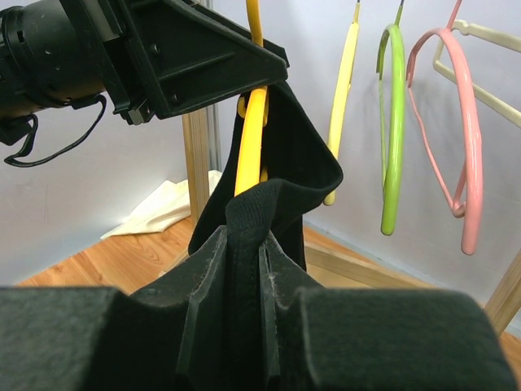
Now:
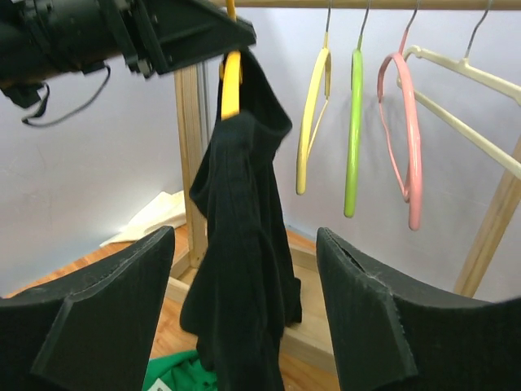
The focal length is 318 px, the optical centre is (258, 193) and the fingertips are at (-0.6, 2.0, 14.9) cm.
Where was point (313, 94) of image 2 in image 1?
[342, 88]
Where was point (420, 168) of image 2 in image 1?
[480, 177]
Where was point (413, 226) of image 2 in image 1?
[467, 249]
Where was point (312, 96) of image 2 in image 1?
[341, 92]
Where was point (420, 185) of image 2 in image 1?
[479, 199]
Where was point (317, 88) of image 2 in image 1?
[347, 80]
